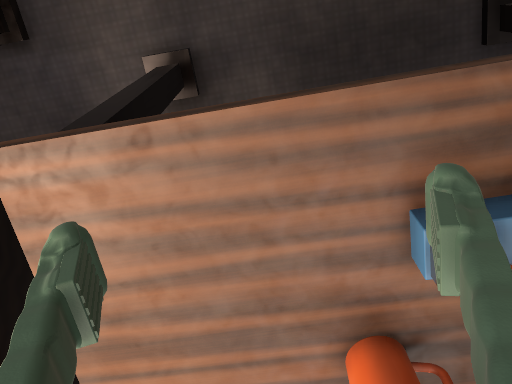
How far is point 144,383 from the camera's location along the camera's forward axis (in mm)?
589

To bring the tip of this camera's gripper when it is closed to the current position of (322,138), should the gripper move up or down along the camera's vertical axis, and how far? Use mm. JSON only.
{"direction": "up", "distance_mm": 69}

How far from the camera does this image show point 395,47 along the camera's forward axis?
1.170 metres

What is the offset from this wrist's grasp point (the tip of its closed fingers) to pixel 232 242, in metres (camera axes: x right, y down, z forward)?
(-0.027, 0.042, 0.331)

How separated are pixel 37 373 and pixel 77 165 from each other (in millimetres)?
395

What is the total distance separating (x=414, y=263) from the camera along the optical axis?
0.516 meters

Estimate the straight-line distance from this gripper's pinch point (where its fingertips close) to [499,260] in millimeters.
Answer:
86

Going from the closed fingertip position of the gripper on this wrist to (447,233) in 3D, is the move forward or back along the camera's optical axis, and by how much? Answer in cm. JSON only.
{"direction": "back", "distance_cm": 4.4}

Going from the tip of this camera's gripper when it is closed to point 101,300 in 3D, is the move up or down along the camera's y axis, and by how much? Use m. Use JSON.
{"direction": "down", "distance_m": 0.025}

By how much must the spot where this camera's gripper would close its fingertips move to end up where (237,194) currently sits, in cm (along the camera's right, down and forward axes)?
(-2.1, -1.2, 30.8)

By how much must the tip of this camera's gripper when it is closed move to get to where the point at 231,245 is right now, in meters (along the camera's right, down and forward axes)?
(-0.028, 0.045, 0.332)

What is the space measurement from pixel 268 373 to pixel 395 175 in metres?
0.300

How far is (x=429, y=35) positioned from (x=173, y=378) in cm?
101.8

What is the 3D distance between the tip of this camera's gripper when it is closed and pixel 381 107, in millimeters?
313

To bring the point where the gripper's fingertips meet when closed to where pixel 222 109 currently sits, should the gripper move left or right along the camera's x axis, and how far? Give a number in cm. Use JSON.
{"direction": "left", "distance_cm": 3.4}

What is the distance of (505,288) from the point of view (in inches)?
4.18

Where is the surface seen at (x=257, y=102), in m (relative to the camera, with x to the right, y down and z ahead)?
(0.001, -0.089, 0.451)

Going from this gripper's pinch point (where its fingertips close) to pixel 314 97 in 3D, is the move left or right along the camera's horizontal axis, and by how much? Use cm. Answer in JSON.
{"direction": "right", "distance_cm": 5.6}

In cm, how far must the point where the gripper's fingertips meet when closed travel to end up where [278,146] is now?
29.4

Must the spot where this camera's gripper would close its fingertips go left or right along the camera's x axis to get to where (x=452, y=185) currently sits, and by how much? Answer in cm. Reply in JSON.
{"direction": "right", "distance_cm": 6.4}
